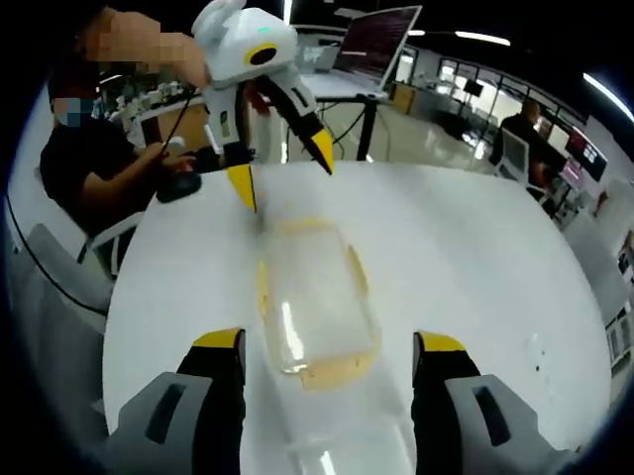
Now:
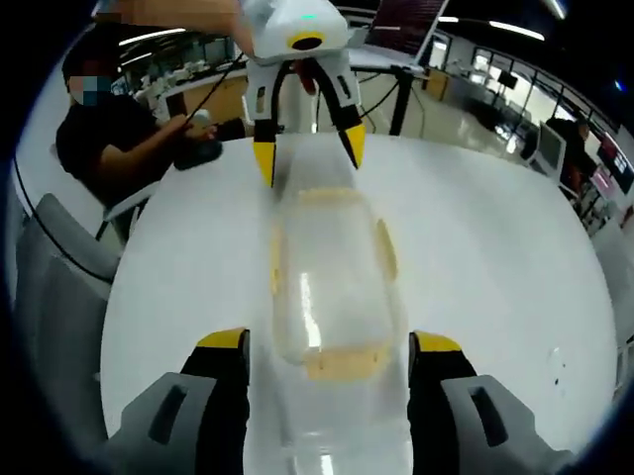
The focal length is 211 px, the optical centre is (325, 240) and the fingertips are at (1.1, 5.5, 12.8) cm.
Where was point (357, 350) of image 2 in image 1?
[341, 358]
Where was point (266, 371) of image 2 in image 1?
[265, 383]
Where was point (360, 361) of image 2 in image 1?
[344, 367]
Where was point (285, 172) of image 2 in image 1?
[263, 203]
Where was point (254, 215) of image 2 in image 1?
[236, 246]
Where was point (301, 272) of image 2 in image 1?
[285, 295]
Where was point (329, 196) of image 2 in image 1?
[304, 224]
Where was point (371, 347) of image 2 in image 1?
[353, 355]
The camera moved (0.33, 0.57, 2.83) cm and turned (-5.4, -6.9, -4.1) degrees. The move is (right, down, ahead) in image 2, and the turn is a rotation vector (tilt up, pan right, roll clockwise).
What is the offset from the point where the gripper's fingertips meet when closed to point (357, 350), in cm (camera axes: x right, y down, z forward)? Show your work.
Same point in image 1: (341, 358)
Lens distortion: too large to triangulate
Depth by eye ≈ 15.3 cm
Right of the camera ≈ 2.6 cm
Down from the camera ≈ 8.9 cm
Offset = (right, down, depth) − fingertips = (2.6, 8.9, 15.3) − (1.1, 5.5, 12.8) = (1.5, 3.4, 2.5) cm
Is that point where the fingertips would close? no
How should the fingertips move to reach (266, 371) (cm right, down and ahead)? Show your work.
Same point in image 1: (265, 383)
Lens distortion: too large to triangulate
Depth by eye ≈ 14.0 cm
Right of the camera ≈ -4.7 cm
Down from the camera ≈ 10.5 cm
Offset = (right, down, depth) − fingertips = (-4.7, 10.5, 14.0) − (1.1, 5.5, 12.8) = (-5.8, 5.0, 1.2) cm
Is that point where the fingertips would close? no
